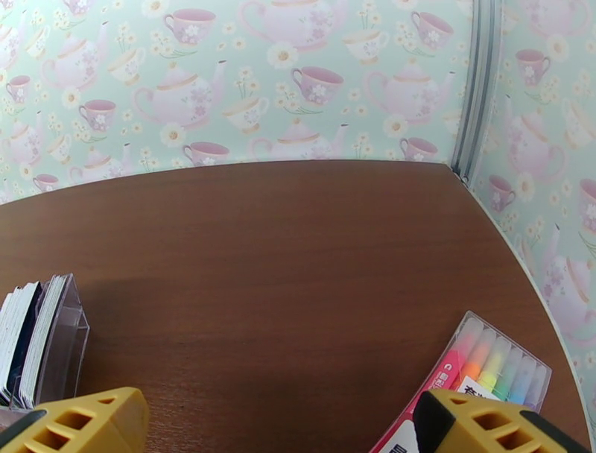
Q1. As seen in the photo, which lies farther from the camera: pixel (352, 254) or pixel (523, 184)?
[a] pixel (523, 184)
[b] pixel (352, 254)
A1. [a] pixel (523, 184)

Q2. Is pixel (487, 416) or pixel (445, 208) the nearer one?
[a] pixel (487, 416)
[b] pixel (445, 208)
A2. [a] pixel (487, 416)

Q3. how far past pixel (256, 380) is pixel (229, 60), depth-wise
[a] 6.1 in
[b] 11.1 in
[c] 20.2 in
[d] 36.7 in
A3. [a] 6.1 in

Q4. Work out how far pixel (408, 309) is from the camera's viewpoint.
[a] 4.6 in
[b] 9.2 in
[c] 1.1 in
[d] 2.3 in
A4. [b] 9.2 in

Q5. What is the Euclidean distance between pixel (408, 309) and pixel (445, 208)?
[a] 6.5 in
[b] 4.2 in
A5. [a] 6.5 in

